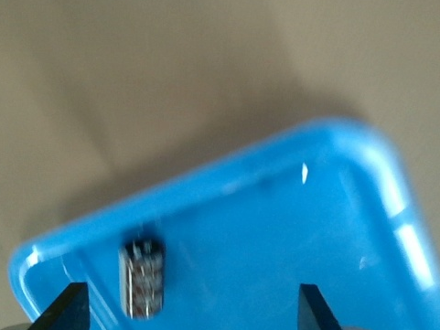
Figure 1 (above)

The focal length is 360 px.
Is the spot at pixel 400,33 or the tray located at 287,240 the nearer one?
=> The spot at pixel 400,33.
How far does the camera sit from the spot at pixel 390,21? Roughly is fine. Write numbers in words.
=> Eighteen centimetres.
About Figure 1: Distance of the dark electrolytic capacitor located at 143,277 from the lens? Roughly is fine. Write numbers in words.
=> Twenty-three centimetres.
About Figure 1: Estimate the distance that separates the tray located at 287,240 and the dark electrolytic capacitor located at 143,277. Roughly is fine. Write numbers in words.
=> Ten centimetres.
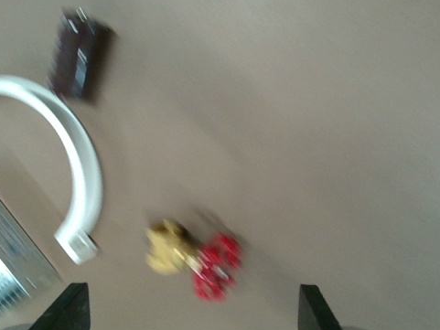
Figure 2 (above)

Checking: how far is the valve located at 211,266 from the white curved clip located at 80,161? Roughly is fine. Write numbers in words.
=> Thirteen centimetres.
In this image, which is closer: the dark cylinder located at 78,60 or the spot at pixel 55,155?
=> The dark cylinder located at 78,60.
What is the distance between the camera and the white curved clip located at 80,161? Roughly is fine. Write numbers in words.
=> Twenty-eight centimetres.
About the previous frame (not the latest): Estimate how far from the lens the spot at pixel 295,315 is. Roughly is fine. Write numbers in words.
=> Twenty-four centimetres.
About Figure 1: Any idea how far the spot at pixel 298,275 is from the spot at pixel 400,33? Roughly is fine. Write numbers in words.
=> Fifteen centimetres.
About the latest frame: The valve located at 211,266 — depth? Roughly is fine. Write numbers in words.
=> Twenty-five centimetres.
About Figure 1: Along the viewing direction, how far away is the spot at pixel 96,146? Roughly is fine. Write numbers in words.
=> Twenty-three centimetres.
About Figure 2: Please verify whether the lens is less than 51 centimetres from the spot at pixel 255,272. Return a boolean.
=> True
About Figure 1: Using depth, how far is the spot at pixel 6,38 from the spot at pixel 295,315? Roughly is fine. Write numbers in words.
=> Twenty-six centimetres.
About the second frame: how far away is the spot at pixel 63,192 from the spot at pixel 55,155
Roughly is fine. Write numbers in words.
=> Three centimetres.
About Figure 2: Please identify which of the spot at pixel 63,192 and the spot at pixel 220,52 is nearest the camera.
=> The spot at pixel 220,52.
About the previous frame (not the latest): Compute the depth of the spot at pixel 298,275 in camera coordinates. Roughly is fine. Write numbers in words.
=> Twenty-three centimetres.
